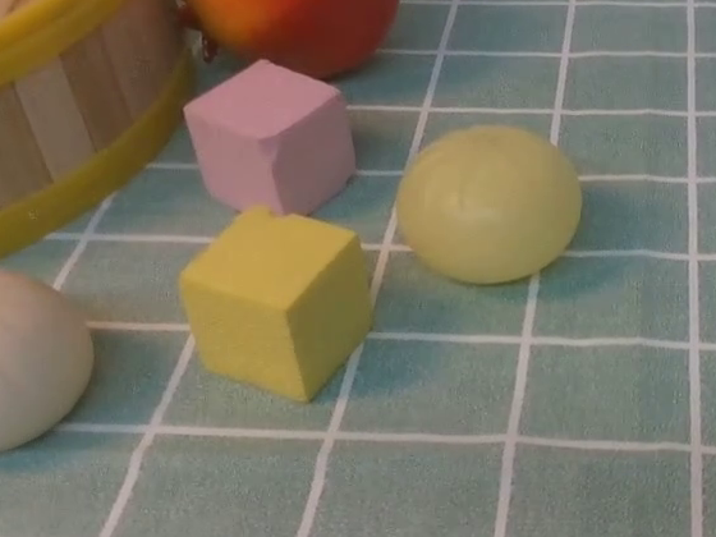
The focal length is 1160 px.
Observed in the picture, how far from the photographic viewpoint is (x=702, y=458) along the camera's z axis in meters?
0.28

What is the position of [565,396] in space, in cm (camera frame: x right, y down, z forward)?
(5.6, 3.5, 30.8)

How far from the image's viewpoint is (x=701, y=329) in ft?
1.05

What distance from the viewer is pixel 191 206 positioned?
39.6cm

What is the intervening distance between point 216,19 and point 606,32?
0.479ft

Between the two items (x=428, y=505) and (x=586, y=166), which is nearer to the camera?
(x=428, y=505)

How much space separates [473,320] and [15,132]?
150 mm

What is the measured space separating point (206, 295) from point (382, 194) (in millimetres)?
94

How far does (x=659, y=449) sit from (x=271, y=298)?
106 millimetres

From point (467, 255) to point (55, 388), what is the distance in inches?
4.52

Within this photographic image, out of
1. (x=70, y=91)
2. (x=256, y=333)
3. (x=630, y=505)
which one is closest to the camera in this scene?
(x=630, y=505)

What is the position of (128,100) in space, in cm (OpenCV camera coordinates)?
(-7.4, -5.5, 40.5)

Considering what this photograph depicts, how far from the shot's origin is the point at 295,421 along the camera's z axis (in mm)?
317

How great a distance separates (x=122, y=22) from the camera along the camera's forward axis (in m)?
0.40

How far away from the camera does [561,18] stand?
460 millimetres

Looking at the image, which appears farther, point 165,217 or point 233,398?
point 165,217

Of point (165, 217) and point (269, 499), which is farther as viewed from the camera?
point (165, 217)

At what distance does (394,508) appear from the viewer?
11.37 inches

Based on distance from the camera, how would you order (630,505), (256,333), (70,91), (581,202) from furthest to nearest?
(70,91) > (581,202) > (256,333) > (630,505)

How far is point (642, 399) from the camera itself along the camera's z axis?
0.994ft

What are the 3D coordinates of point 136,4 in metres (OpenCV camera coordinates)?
(-0.070, -0.085, 0.401)

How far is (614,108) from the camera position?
40.9 centimetres
